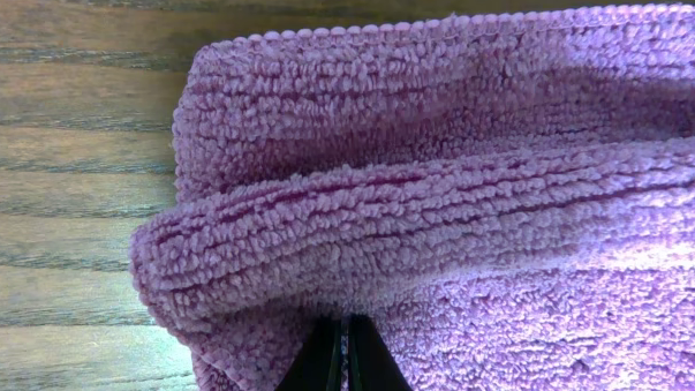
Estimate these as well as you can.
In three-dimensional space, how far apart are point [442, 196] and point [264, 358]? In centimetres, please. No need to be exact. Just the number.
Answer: 5
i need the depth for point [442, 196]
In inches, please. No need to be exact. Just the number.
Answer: 3
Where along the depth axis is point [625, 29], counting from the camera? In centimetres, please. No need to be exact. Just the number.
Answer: 8
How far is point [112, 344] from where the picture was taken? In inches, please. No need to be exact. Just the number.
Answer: 4
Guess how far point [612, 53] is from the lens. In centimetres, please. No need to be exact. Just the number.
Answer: 8
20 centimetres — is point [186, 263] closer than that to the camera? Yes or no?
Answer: Yes
